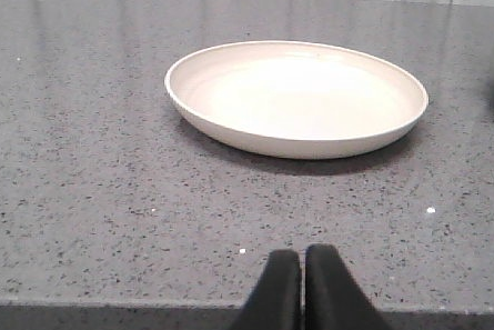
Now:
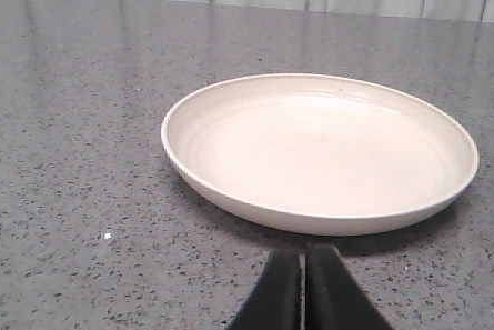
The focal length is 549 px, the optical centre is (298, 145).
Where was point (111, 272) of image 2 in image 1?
[129, 184]
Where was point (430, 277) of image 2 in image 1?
[383, 188]
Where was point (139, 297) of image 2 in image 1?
[152, 199]
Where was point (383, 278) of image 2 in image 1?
[346, 189]
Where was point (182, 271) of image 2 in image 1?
[186, 184]
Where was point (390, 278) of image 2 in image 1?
[351, 189]
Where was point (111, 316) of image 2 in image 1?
[131, 210]
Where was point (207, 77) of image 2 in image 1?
[201, 47]
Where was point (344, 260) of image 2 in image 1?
[315, 177]
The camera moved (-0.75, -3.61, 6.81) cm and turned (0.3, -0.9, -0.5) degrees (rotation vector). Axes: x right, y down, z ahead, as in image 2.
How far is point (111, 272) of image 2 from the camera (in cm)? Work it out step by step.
Same point in image 1: (129, 184)
Lens distortion: small
Without the rotation = (129, 184) rotated by (-0.3, 0.9, 0.5) degrees = (138, 185)
Disparity in y = 185 - 272 = -87 px
Pixels from centre = 185 - 145 = 40 px
Depth = (focal length · move down - pixels from centre · move ahead) / disparity = (549 · (-3.61) - 40 · 6.81) / (-87) = (-1981.89 - 272.4) / (-87) = -2254.29 / (-87) = 25.9 cm
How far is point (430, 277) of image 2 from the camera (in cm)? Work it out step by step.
Same point in image 1: (383, 188)
Lens distortion: small
Without the rotation = (383, 188) rotated by (-0.3, 0.9, 0.5) degrees = (391, 192)
Disparity in y = 192 - 277 = -85 px
Pixels from centre = 192 - 145 = 47 px
Depth = (focal length · move down - pixels from centre · move ahead) / disparity = (549 · (-3.61) - 47 · 6.81) / (-85) = (-1981.89 - 320.07) / (-85) = -2301.96 / (-85) = 27.1 cm
